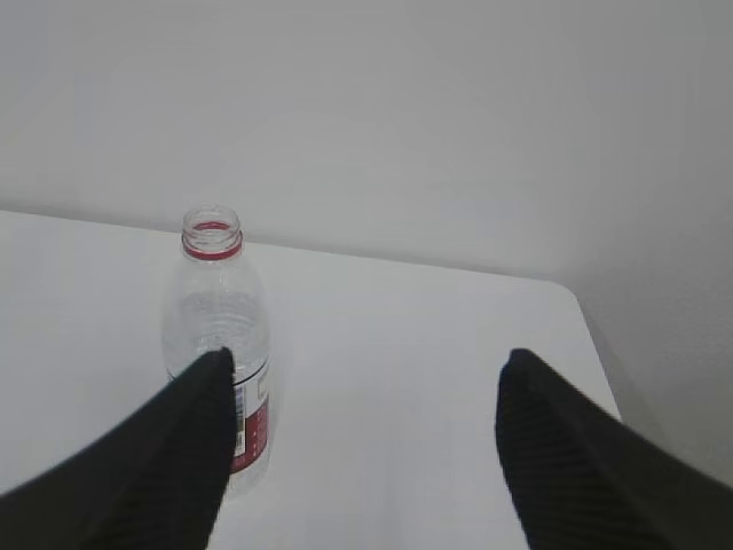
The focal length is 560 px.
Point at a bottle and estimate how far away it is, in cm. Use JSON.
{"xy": [219, 311], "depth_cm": 31.1}
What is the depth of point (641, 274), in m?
0.66
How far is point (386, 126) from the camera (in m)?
0.56
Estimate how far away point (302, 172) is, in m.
0.60
